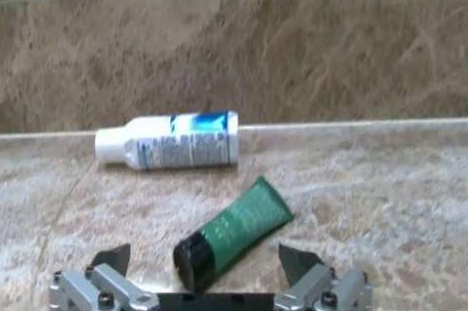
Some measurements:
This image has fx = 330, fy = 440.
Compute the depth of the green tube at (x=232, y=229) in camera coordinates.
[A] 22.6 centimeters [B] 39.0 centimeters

[A]

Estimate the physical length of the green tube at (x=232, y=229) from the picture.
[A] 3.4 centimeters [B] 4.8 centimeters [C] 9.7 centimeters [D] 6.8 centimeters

[C]

